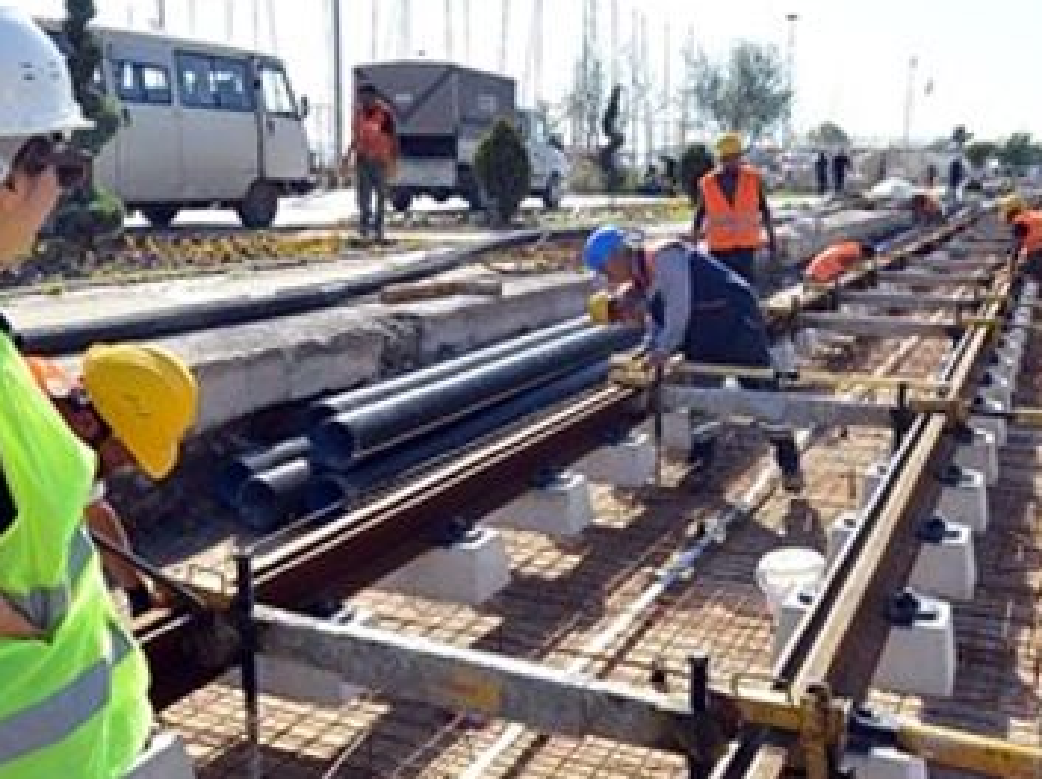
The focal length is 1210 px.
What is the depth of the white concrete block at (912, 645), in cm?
341.0
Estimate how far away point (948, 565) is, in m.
4.219
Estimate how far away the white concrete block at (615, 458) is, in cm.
534.8
